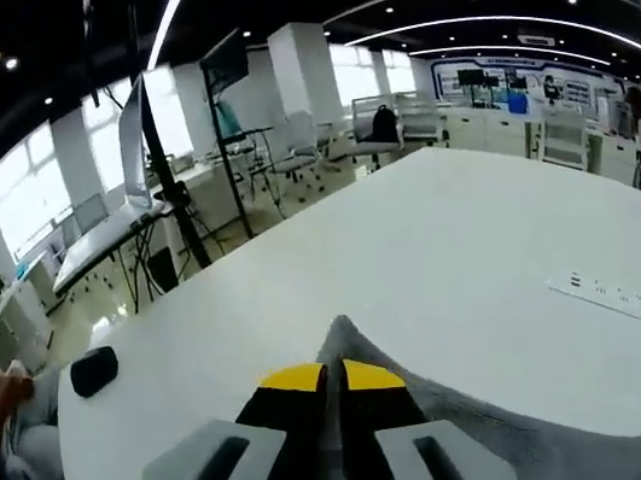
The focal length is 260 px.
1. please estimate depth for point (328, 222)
approximately 0.46 m
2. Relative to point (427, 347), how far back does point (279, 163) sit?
approximately 2.60 m
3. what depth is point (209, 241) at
approximately 2.58 m
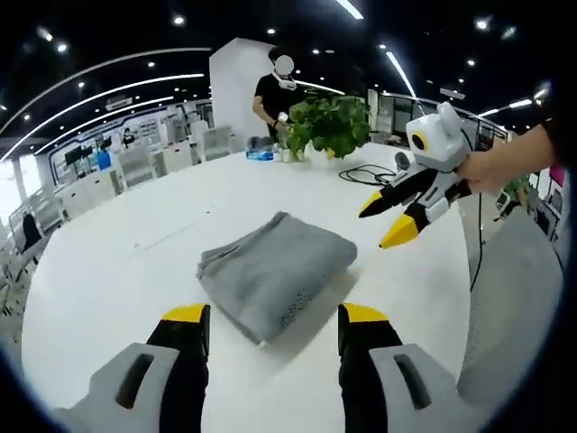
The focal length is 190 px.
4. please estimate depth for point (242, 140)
approximately 3.01 m
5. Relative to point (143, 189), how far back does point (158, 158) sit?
approximately 1.38 m
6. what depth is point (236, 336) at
approximately 0.19 m
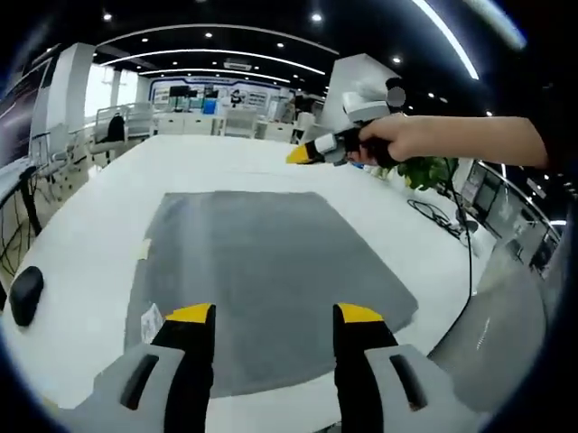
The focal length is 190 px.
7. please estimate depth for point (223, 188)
approximately 0.41 m
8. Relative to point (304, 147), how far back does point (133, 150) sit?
approximately 0.25 m
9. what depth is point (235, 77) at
approximately 4.65 m
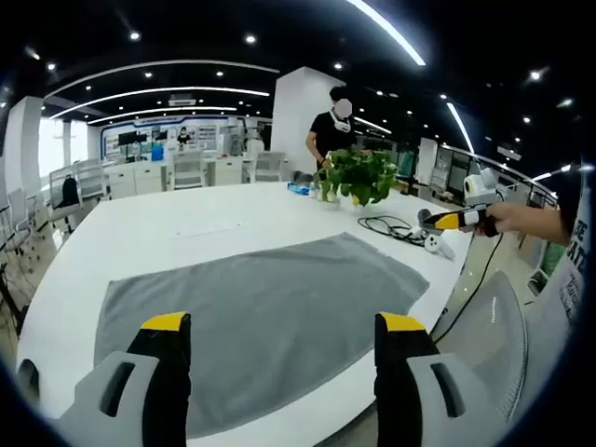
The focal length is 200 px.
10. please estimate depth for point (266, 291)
approximately 0.36 m
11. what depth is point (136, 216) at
approximately 0.60 m
